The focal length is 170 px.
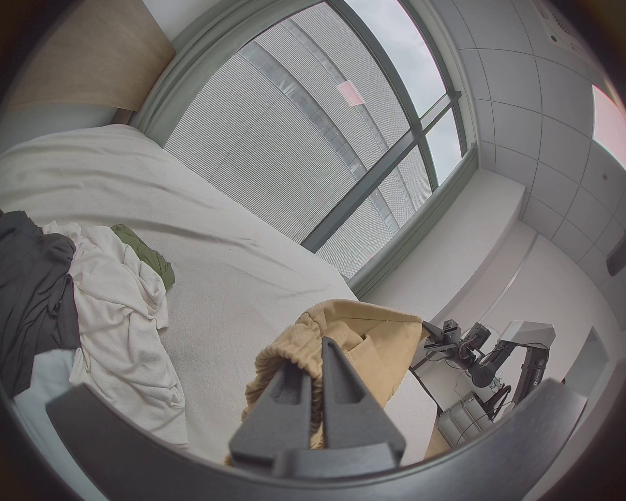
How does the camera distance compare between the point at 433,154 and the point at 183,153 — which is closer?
the point at 183,153

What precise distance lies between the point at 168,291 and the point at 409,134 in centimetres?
203.3

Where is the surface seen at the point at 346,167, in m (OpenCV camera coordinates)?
(0.293, -0.709, 1.345)

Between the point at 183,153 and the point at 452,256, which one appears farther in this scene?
the point at 452,256

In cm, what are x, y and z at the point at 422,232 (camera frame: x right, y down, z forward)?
(136.3, -22.3, 187.4)

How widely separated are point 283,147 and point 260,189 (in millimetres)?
342

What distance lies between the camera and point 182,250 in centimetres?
35.9

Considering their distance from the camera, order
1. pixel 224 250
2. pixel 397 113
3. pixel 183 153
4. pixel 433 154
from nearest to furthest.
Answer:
1. pixel 224 250
2. pixel 183 153
3. pixel 397 113
4. pixel 433 154

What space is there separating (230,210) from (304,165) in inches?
27.35

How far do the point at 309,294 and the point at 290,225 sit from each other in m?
0.822

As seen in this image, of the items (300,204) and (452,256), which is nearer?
(300,204)

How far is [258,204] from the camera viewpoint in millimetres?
1197

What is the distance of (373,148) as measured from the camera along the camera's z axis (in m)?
1.331

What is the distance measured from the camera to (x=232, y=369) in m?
0.244

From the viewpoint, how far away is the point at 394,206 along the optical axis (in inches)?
64.89

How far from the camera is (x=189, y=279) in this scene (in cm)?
32.1

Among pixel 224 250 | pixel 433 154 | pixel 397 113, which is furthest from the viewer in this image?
pixel 433 154

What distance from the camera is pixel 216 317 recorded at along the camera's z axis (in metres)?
0.306

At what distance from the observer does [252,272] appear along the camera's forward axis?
0.538 m

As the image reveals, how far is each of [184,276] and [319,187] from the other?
123.2 cm

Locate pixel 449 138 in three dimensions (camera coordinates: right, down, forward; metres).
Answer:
(1.694, -1.384, 1.473)

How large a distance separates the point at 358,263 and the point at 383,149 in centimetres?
121.7

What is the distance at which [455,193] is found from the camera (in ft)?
5.847
